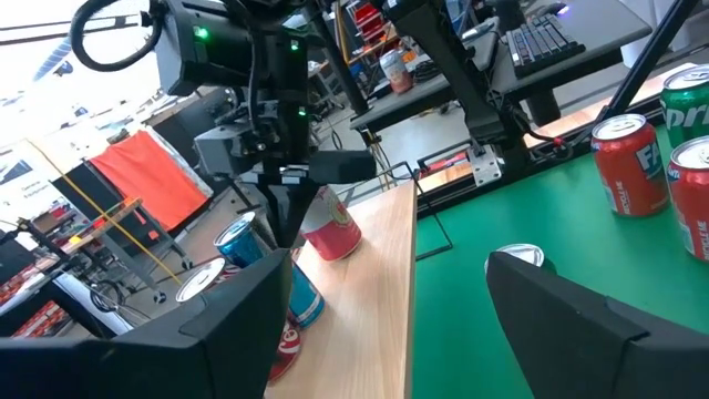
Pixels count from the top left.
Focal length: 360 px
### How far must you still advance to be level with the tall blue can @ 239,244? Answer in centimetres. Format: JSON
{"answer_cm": 22.6}

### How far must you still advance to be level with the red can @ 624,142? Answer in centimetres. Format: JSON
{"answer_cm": 31.8}

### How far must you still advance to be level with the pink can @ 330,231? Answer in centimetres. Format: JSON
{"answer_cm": 31.8}

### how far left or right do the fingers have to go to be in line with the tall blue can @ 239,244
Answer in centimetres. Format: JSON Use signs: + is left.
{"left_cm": 12.9}

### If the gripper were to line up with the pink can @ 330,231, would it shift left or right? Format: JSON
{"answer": "left"}

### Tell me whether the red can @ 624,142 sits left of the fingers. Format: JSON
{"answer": false}

